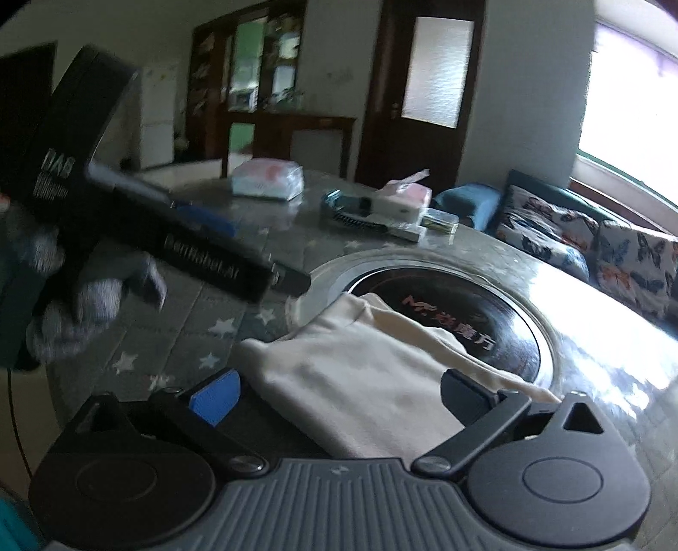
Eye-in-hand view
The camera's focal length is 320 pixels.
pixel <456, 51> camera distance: 195.4 centimetres.
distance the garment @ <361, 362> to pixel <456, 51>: 271.1 centimetres.
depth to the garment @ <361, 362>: 22.7 centimetres.
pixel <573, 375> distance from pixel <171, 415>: 35.9 centimetres.
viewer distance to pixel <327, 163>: 265.8 centimetres.
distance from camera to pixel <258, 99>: 306.0 centimetres.
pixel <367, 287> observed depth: 37.0 centimetres.
